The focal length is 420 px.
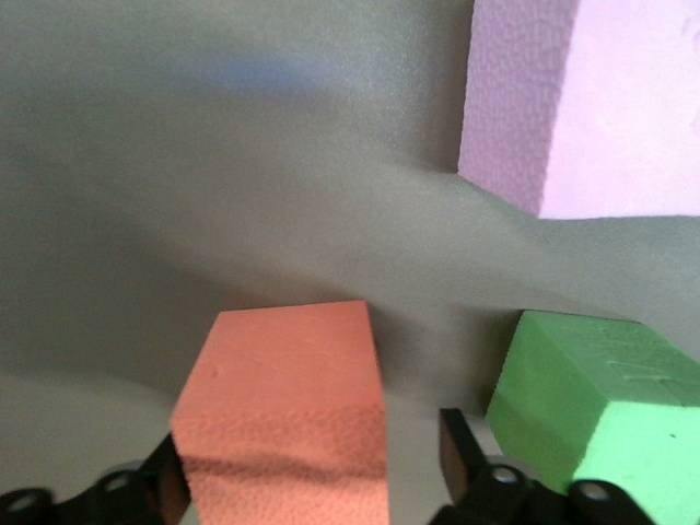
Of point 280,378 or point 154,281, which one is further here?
point 154,281

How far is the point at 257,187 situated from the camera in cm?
15.1

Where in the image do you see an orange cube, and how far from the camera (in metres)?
(287, 406), 0.114 metres

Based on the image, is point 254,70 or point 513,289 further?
point 513,289

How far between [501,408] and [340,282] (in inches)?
3.64

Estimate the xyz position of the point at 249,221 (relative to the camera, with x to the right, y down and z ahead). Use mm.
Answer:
(-38, -16, 155)

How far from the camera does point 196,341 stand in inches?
6.73

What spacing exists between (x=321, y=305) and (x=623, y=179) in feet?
0.36

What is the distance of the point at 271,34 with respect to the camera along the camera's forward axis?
0.13 metres

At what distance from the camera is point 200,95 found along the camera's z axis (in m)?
0.14

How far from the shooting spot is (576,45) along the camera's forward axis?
90 millimetres

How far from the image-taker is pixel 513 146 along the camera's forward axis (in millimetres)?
114

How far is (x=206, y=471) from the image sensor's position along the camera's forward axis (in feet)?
0.39

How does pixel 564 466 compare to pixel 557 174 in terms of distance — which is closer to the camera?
pixel 557 174

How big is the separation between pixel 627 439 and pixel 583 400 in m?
0.02

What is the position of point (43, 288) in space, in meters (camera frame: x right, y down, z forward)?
(-0.116, 0.009, 0.158)

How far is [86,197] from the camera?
0.15m

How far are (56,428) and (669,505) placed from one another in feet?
0.79
